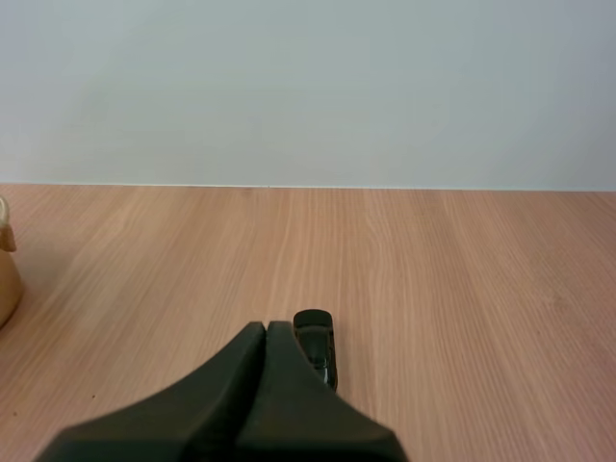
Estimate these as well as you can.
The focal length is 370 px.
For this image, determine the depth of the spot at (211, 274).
Around 318 millimeters.

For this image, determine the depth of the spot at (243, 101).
Around 371 millimeters.

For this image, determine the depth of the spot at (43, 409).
Around 225 millimeters.

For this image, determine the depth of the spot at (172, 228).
Around 372 millimeters.

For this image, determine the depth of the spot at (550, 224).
Around 360 millimeters.

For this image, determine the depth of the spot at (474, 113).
Around 361 millimeters.

